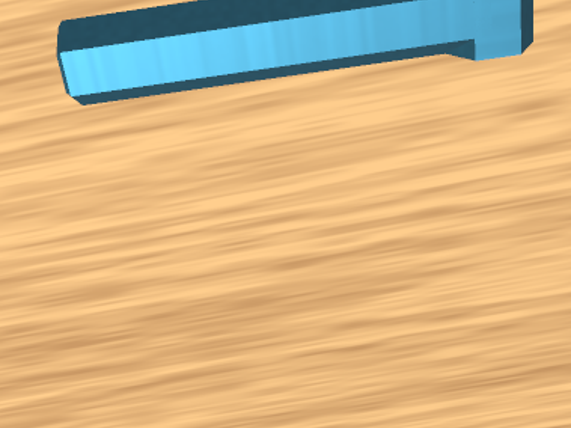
Q: Depth of the hex key @ (323, 18) from the viewer? Tell me briefly.
A: About 8.8 cm from the camera.
Q: Quick check: how far is pixel (172, 97) from the hex key @ (323, 18)? Tell me briefly.
A: 2.0 cm or so.
Q: What is the depth value of pixel (547, 113)? Tell me briefly.
A: Depth: 10.1 cm.
Q: Compute the depth of pixel (172, 97) in camera coordinates. Tell me briefly.
A: 9.9 cm or so.
Q: How far are pixel (547, 113) and pixel (502, 71) from each other? Tell me briefly.
A: Close to 0.7 cm.
Q: How far is pixel (106, 169) from pixel (130, 9)? Tell me briefly.
A: Roughly 1.8 cm in a straight line.
